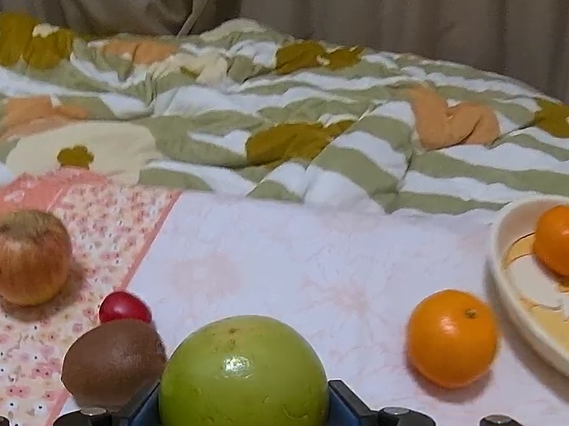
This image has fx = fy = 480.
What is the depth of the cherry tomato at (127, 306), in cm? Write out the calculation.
Real span ≈ 3.2 cm
Edges: (99, 307), (147, 306)
Span in the image = √((147 - 99)² + (307 - 306)²) = 48 px
Distance = focal length · real span / span in the image = 480 · 3.2 / 48 = 32.0 cm
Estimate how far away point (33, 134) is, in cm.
81.8
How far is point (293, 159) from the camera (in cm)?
72.0
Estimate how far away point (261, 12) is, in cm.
128.1
